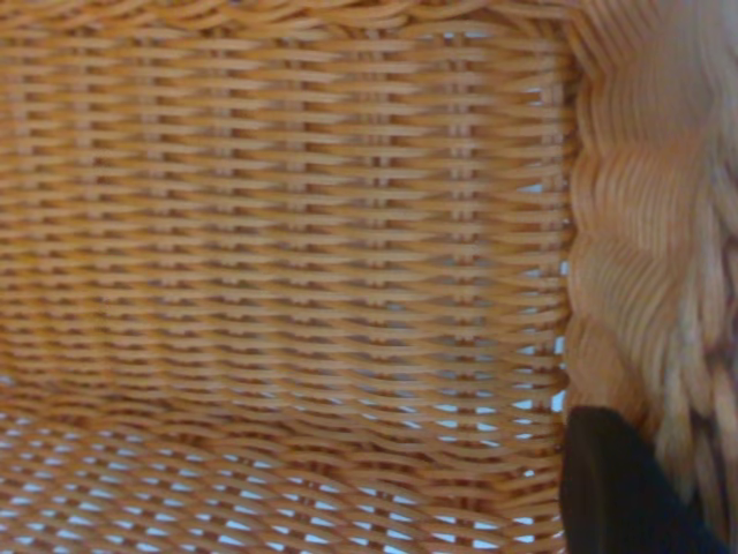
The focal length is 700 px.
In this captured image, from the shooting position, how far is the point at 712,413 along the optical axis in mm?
100

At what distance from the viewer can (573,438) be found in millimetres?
120

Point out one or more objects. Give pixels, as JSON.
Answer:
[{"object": "woven wall", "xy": [290, 231]}]

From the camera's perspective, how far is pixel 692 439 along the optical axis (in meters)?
0.106

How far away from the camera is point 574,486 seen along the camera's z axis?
0.117 metres

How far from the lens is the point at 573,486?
11.9cm

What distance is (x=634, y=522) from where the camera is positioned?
0.089 metres

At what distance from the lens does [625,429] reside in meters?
0.113
